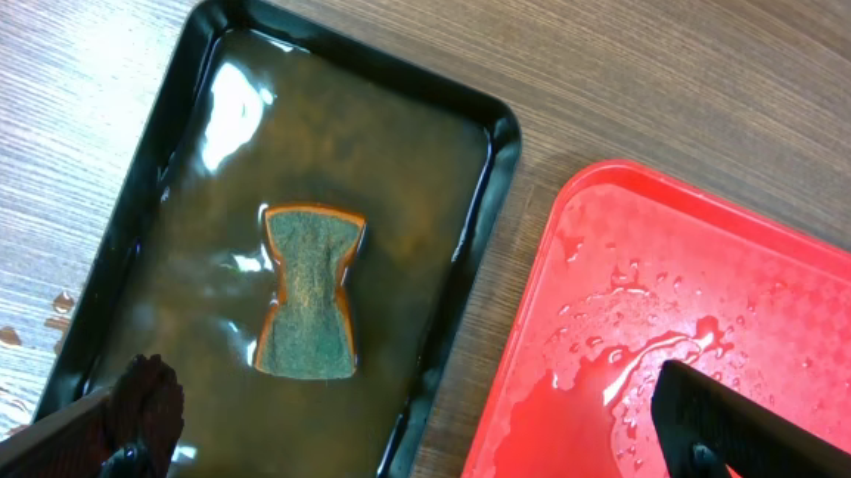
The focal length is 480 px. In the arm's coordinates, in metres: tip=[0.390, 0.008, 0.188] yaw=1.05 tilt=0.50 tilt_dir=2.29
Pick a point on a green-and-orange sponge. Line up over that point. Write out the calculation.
Green-and-orange sponge: pixel (310, 292)
Spot straight below the gripper: (355, 280)
Error right in the image ≈ -0.026 m
Error up in the image ≈ -0.003 m
Image right, in the arm's axes = (cos(yaw), sin(yaw)) = (cos(1.05), sin(1.05)) = (0.498, 0.867)
Image up, in the arm's axes = (-sin(yaw), cos(yaw)) = (-0.867, 0.498)
Move = error right × image right + error up × image up = -0.026 × (0.498, 0.867) + (-0.003) × (-0.867, 0.498) = (-0.010, -0.024) m
New position = tip + move = (0.390, 0.008) + (-0.010, -0.024) = (0.380, -0.016) m
Distance to move = √((-0.010)² + (-0.024)²) = 0.026 m
Lined up before the move (within 0.02 m)? 0.026 ≥ 0.02, so no
